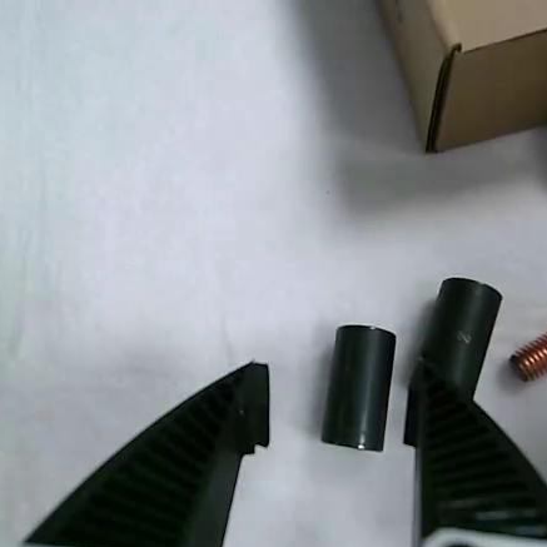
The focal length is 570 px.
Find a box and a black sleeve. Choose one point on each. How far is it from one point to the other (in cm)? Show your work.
Box: pixel (546, 50), depth ≈ 14.7 cm
Black sleeve: pixel (357, 384), depth ≈ 15.6 cm
Difference across the image ≈ 10.0 cm
Depth difference = 15.6 - 14.7 = 0.9 cm
Straight-line distance = √(difference across the image² + depth difference²) = √(10.0² + 0.9²) = 10.0 cm
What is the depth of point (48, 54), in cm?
21.2
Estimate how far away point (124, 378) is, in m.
0.179
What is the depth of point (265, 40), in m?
0.203
